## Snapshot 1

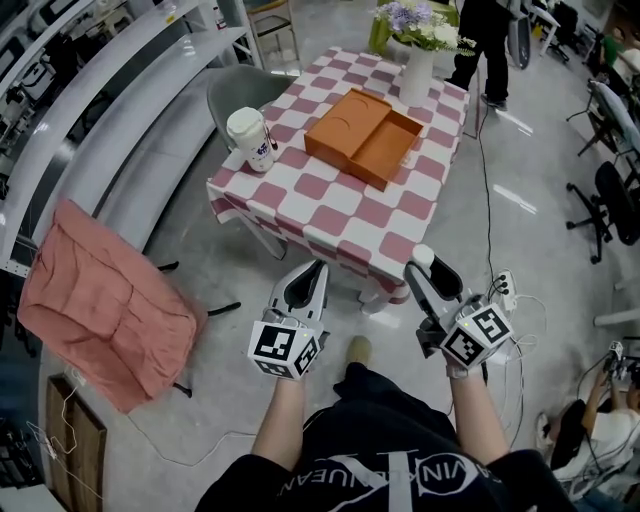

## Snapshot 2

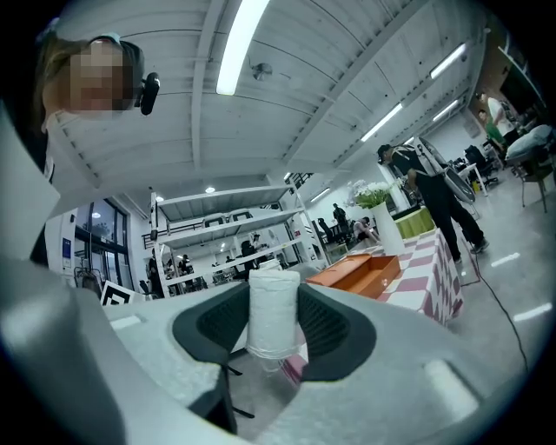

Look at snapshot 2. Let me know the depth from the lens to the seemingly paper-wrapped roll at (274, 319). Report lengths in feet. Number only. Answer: 0.3
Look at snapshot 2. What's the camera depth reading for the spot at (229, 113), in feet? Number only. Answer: 5.0
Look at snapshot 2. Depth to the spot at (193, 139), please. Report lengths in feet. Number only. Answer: 4.9
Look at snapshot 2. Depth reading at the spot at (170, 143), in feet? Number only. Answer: 5.0
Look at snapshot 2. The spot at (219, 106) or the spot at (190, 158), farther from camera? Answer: spot at (190, 158)
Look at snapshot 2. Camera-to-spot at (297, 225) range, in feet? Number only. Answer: 7.1
